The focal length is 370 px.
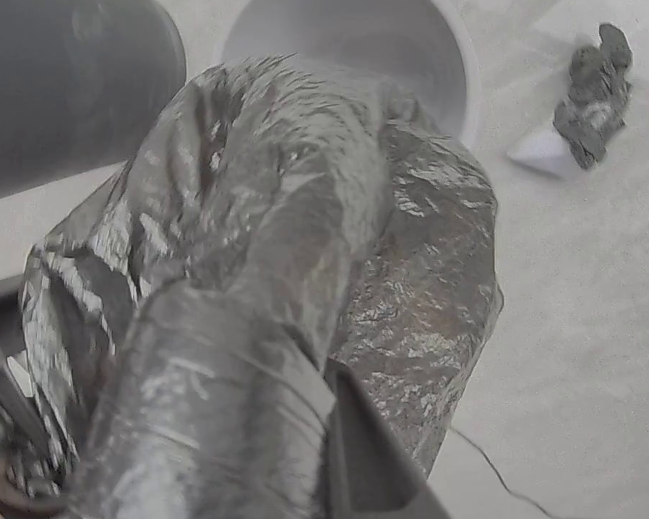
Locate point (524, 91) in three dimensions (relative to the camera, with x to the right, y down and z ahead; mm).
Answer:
(263, -204, 417)

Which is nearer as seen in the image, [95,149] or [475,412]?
[95,149]

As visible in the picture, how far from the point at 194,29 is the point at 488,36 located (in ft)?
1.490

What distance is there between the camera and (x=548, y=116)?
394 mm

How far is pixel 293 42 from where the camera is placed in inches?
13.55

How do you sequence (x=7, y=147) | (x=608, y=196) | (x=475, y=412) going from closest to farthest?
(x=7, y=147) → (x=608, y=196) → (x=475, y=412)

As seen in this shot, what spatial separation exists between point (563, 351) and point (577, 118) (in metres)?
0.390

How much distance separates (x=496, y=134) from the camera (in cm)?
45.3

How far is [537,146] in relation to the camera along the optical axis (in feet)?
1.332

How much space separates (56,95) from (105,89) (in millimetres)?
75

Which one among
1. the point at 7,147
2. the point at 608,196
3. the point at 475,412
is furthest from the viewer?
the point at 475,412

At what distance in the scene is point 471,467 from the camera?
29.45 inches

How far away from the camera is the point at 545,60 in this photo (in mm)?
390

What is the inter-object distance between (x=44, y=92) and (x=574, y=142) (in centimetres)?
59.4

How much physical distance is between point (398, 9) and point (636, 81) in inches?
13.71

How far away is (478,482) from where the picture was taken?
2.531 feet

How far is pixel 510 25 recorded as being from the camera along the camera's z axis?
0.384m

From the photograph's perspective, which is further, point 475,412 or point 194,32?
point 475,412

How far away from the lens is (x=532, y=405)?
2.079ft

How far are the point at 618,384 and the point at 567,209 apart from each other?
0.356 m

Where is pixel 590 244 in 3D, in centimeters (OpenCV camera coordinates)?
(38.0, -0.4, 47.6)

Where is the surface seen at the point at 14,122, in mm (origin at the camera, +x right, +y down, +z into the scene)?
(-326, -125, 300)

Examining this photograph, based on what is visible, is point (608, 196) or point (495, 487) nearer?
point (608, 196)
